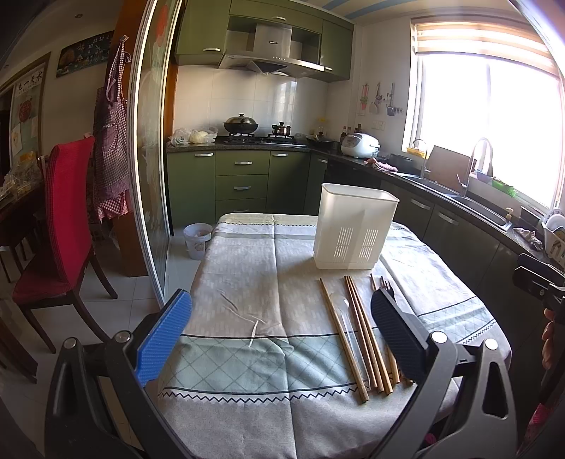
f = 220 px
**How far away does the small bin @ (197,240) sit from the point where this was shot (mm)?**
Approximately 1485 millimetres.

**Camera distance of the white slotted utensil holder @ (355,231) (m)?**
It's 0.381 metres away.

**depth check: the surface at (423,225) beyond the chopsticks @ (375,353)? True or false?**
true

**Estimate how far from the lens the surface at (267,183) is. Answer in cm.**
The surface at (267,183) sits about 191.1 centimetres away.

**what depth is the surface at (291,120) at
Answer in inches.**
Estimated at 87.9 inches.

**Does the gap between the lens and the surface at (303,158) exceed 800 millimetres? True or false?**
true

